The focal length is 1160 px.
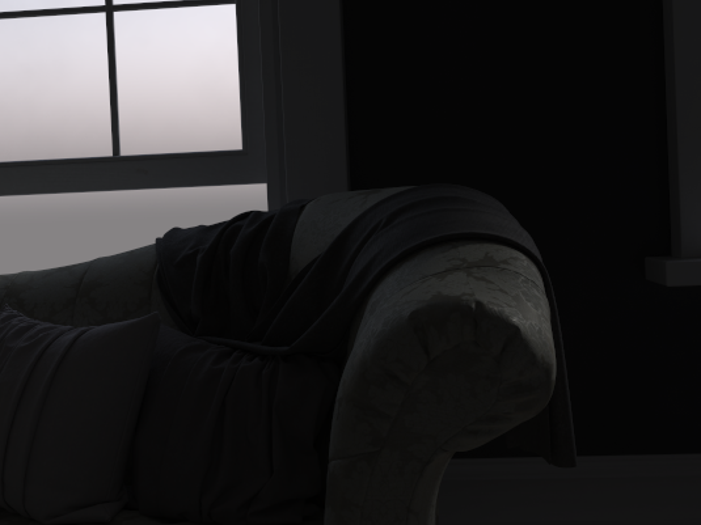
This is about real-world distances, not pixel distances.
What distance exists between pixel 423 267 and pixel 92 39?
1811 mm

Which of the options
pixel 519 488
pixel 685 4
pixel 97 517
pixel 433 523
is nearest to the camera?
pixel 433 523

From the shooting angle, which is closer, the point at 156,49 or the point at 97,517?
the point at 97,517

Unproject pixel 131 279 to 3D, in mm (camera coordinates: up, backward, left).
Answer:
(-43, -2895, 549)

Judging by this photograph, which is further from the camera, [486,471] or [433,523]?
[486,471]

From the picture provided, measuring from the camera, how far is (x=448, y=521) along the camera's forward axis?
351cm

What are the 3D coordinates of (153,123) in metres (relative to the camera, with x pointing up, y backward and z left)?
(0.42, -3.50, 0.60)

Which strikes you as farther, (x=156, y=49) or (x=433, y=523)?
(x=156, y=49)

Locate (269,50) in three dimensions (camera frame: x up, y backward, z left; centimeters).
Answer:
(62, -339, 24)

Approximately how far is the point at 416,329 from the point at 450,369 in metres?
0.08

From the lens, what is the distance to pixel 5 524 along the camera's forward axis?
8.02 ft

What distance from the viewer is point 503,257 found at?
82.1 inches

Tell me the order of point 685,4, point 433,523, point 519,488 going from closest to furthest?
point 433,523 → point 685,4 → point 519,488

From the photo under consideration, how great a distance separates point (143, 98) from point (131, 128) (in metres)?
0.10

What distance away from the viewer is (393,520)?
1.84 meters

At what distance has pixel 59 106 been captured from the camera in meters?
3.52

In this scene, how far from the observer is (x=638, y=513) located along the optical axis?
347cm

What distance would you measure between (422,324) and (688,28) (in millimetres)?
1837

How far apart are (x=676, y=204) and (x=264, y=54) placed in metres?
1.26

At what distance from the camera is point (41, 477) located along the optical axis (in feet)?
8.00

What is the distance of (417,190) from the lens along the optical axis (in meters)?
2.49

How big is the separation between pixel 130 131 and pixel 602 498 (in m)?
1.79

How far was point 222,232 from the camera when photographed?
285 centimetres
